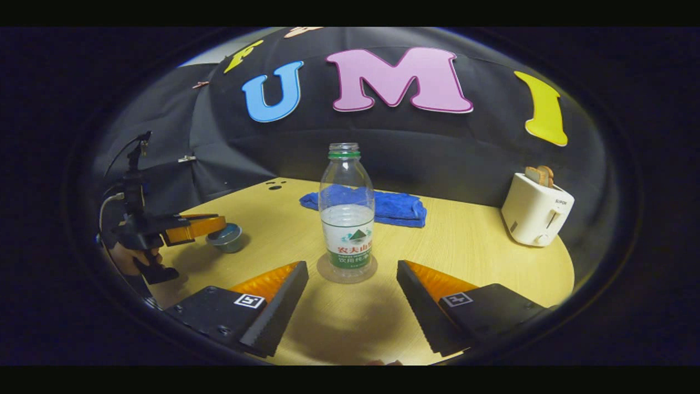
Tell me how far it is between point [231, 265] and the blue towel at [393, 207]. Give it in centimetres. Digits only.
38.6
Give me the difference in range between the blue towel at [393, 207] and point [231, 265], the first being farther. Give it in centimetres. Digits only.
17.5
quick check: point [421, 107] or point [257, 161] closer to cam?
point [421, 107]
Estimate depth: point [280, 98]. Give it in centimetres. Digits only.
45.0
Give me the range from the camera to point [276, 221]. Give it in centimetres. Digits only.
38.5
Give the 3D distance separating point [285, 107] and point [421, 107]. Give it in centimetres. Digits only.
44.0
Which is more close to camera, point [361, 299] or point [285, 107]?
point [361, 299]
